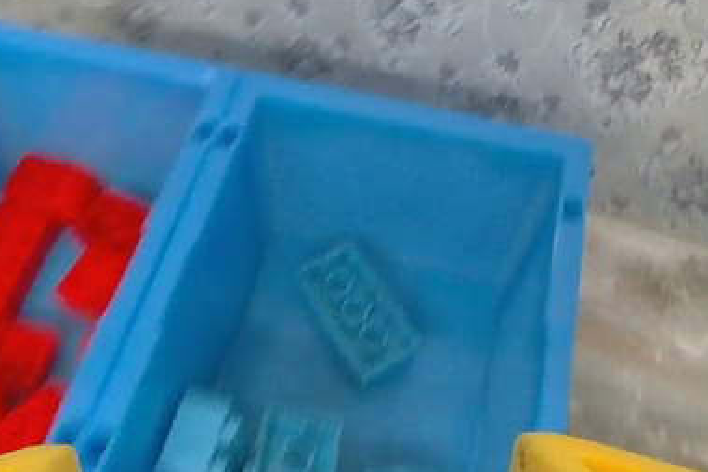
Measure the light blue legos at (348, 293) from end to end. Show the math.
Physical size ≈ 6.8 cm
Opposite edges: (324, 254), (393, 367)
Size in pixels = sqrt((393 - 324)^2 + (367 - 254)^2) = 132 px
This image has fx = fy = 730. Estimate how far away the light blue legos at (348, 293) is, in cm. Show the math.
Depth = focal length * physical size / size in pixels = 730 * 6.8 / 132 = 37.6 cm
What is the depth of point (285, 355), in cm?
36.5
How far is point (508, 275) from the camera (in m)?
0.362
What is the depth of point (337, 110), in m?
0.312
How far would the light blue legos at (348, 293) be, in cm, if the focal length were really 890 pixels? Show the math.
Depth = focal length * physical size / size in pixels = 890 * 6.8 / 132 = 45.8 cm
